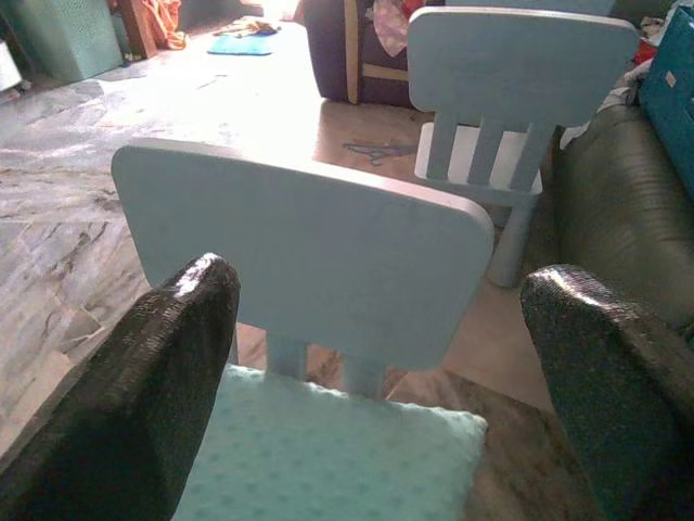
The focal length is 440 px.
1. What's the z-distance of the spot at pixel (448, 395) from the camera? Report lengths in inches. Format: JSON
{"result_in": 37.9}
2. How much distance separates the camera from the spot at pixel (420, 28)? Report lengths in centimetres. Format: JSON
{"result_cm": 77.9}
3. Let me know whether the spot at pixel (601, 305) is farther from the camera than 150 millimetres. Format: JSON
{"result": false}
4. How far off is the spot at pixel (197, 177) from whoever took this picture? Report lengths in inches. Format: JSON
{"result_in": 16.5}
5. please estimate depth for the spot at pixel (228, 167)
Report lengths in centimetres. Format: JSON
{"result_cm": 40.6}
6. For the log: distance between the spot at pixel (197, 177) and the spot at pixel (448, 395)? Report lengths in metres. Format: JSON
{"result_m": 0.756}
